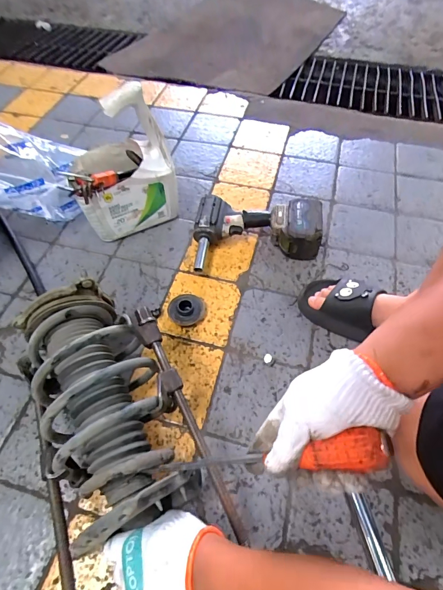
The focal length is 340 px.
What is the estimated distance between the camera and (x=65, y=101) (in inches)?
48.30

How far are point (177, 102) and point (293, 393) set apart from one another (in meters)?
1.183

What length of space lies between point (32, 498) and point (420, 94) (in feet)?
5.241

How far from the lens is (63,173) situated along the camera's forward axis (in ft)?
2.469

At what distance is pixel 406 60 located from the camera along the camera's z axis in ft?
4.445

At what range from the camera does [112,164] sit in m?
0.809

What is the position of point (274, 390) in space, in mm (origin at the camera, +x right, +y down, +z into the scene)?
(94, 169, 611)

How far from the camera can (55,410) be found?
437 millimetres

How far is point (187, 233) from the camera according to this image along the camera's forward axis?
82.4 cm

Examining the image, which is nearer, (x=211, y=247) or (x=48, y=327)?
(x=48, y=327)

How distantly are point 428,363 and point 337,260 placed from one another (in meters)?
0.515

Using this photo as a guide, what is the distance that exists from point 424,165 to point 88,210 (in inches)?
34.13

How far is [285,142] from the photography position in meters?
1.001

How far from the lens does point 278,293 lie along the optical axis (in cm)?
72.1

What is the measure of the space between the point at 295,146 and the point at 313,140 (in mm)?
63

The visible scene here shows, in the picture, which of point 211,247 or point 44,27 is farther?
point 44,27

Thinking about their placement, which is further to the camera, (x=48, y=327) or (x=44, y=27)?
(x=44, y=27)

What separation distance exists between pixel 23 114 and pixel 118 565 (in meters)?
1.390

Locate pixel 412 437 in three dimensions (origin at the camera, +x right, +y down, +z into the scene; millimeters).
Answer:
(194, 144, 348)

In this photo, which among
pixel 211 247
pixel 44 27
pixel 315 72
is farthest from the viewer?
pixel 44 27

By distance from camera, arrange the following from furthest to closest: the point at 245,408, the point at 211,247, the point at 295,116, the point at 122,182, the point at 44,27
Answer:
the point at 44,27 > the point at 295,116 > the point at 211,247 > the point at 122,182 > the point at 245,408

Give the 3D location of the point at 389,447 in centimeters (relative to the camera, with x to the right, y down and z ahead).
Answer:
(13.4, 12.1, 27.4)

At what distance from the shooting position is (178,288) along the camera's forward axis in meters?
0.733
